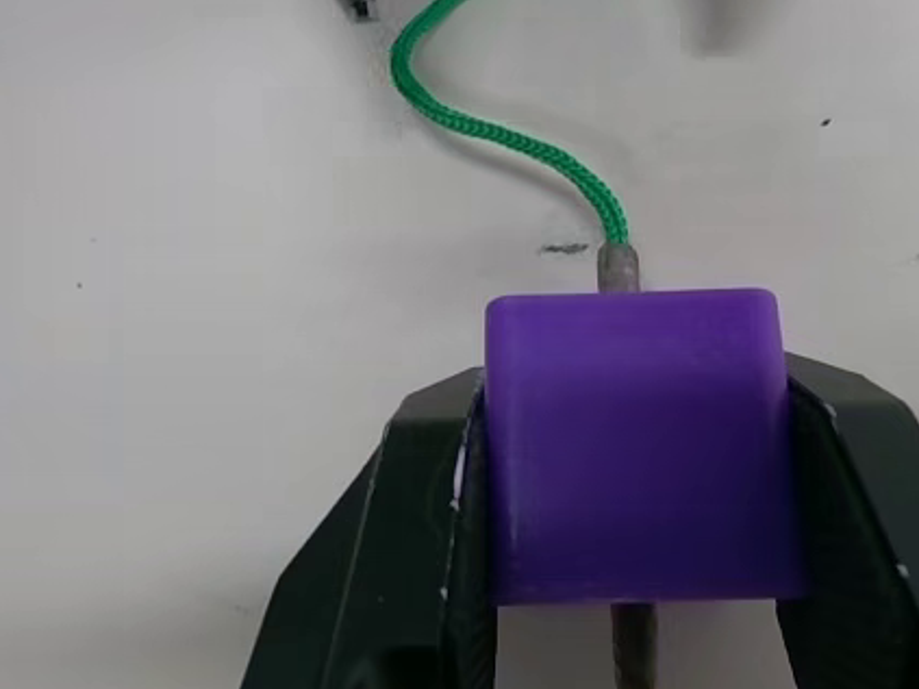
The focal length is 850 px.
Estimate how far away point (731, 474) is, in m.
0.076
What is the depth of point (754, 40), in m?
0.118
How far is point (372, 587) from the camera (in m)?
0.062
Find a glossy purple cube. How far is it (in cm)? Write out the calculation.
Position in the image: (639, 442)
Endpoints: (637, 294), (648, 600)
Size in the image = √((648 - 637)² + (600 - 294)²) = 306 px
Actual size ≈ 2.9 cm
Distance from the camera = focal length × actual size / size in the image = 850 × 2.9 / 306 = 8.1 cm
